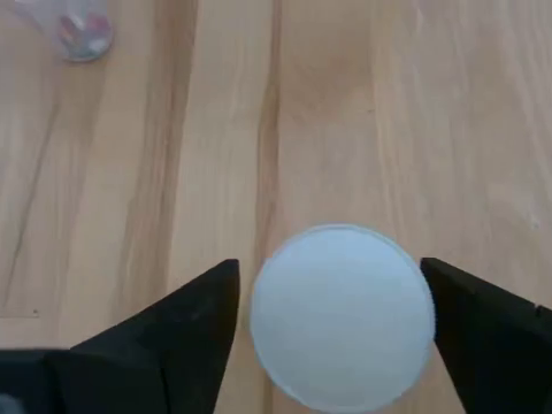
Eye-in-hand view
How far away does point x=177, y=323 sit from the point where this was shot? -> 6.7 cm
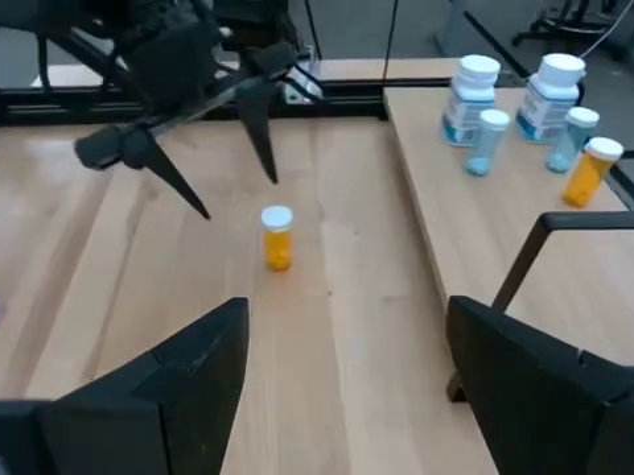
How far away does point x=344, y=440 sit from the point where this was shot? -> 29.4 cm
